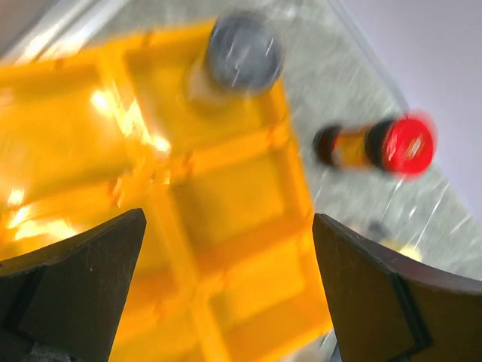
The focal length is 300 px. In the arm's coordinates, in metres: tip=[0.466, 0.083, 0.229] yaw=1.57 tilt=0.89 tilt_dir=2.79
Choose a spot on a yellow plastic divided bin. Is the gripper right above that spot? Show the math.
Yellow plastic divided bin: pixel (104, 137)
Spot straight below the gripper: (166, 187)
Gap right in the picture ≈ -0.065 m
Gap up in the picture ≈ 0.055 m
Picture right, in the arm's axes = (cos(yaw), sin(yaw)) = (cos(1.57), sin(1.57)) = (0.001, 1.000)
Picture up, in the arm's axes = (-sin(yaw), cos(yaw)) = (-1.000, 0.001)
Move = gap right * picture right + gap up * picture up = -0.065 * (0.001, 1.000) + 0.055 * (-1.000, 0.001) = (-0.055, -0.065) m
Target = tip + move = (0.466, 0.083) + (-0.055, -0.065) = (0.411, 0.018) m
Length of the move = sqrt((-0.055)^2 + (-0.065)^2) = 0.085 m
Lined up (within 0.02 m)? 0.085 >= 0.02, so no
